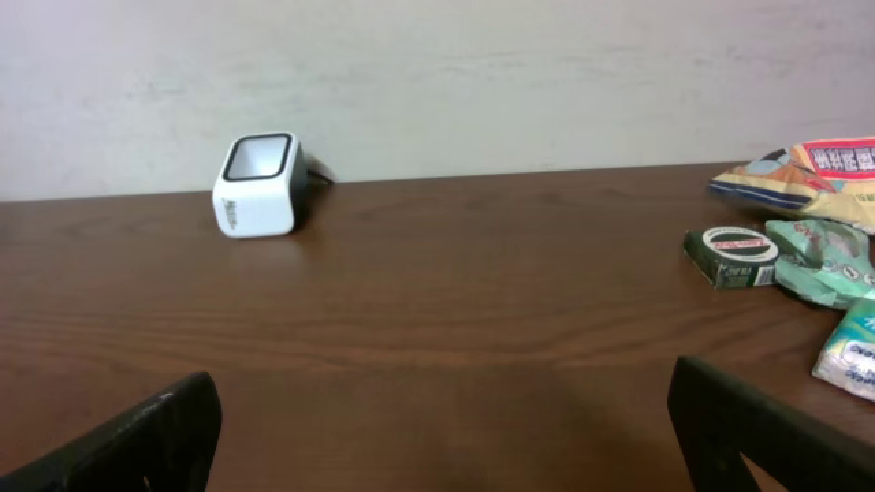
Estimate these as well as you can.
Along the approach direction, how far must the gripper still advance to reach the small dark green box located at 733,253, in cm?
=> 26.7 centimetres forward.
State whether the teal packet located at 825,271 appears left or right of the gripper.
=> The answer is right.
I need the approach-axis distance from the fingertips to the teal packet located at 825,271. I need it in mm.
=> Something like 229 millimetres.
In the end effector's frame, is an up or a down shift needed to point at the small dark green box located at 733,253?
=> Go down.
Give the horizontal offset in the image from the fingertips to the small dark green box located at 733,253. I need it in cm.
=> I'd say 25.3 centimetres to the right.
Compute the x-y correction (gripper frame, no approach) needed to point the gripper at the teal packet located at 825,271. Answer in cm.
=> It's 29.9 centimetres to the right and 8.8 centimetres down in the gripper's frame.
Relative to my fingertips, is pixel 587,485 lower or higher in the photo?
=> In the photo, pixel 587,485 appears lower than the fingertips.
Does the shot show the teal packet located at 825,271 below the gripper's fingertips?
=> No.
